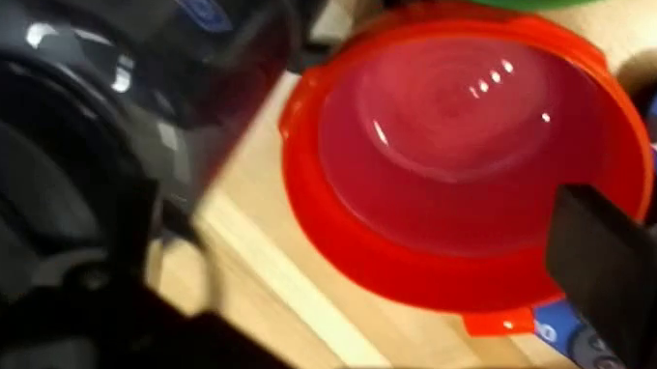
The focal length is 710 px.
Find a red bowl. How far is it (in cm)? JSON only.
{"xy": [457, 207], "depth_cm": 34.7}
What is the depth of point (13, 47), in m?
0.183
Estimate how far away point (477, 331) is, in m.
0.329
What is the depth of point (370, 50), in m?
0.264
